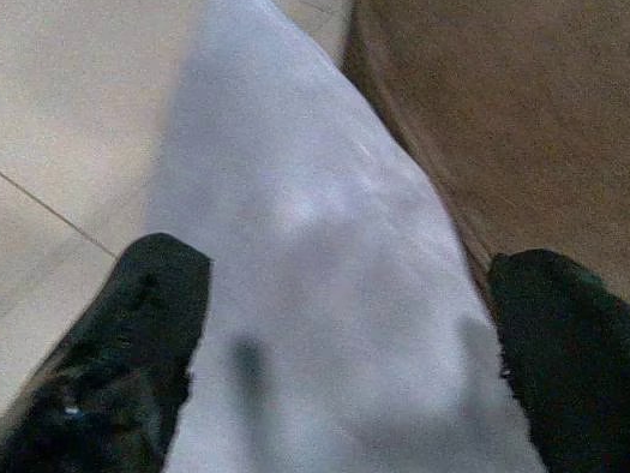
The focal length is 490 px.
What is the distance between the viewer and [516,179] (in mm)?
188

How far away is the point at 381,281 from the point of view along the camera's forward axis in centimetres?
16.2

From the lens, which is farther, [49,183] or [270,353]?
[49,183]

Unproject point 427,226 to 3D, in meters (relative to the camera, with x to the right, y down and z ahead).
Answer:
(0.041, -0.004, 0.178)

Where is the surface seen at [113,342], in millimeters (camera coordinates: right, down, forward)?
(-27, 14, 65)

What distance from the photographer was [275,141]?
0.634ft

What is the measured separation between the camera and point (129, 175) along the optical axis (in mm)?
625

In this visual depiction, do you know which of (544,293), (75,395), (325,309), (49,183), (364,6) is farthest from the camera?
(49,183)

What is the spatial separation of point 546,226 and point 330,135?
8.7cm

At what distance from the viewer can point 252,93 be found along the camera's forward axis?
210mm

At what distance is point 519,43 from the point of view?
0.213 metres

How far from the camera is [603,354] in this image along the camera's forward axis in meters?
0.068

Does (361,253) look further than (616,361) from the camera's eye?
Yes

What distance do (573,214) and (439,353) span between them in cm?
7.4

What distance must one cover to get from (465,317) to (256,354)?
2.96 inches

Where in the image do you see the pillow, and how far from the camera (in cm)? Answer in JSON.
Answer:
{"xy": [313, 297], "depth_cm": 16.8}

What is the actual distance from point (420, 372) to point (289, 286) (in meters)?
0.053

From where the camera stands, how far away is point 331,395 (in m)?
0.165
